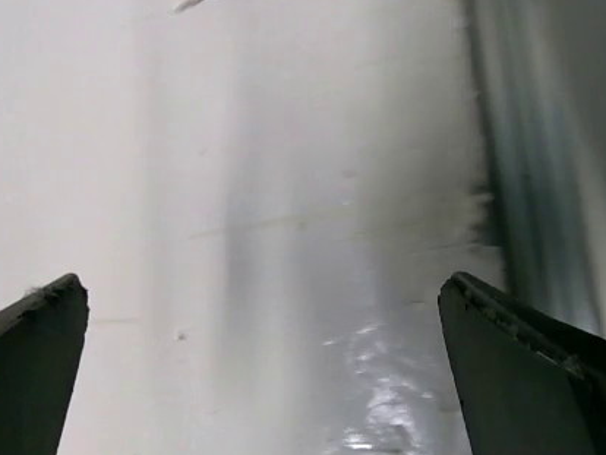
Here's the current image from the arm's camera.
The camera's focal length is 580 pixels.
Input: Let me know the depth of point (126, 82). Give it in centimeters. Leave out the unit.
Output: 31.0
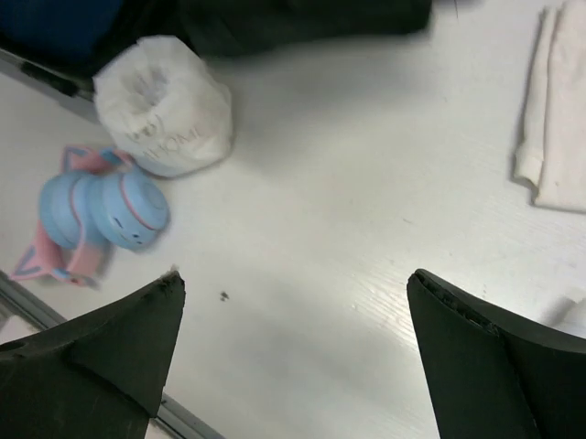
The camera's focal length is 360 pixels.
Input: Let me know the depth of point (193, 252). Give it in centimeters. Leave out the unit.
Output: 40.6
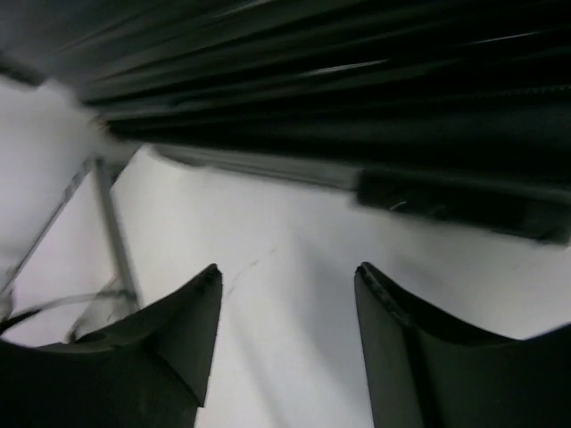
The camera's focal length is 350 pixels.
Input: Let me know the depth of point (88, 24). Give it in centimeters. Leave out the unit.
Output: 13.6
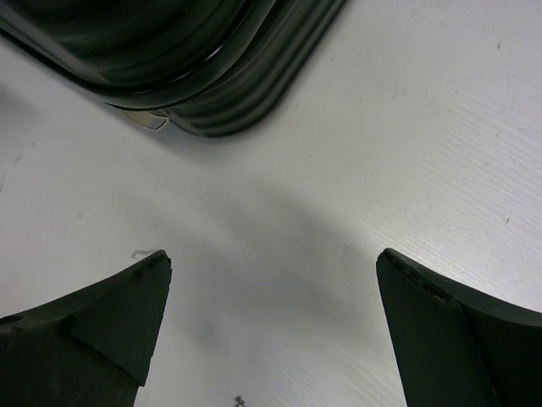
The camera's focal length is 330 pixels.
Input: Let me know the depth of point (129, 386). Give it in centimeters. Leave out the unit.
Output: 10.8
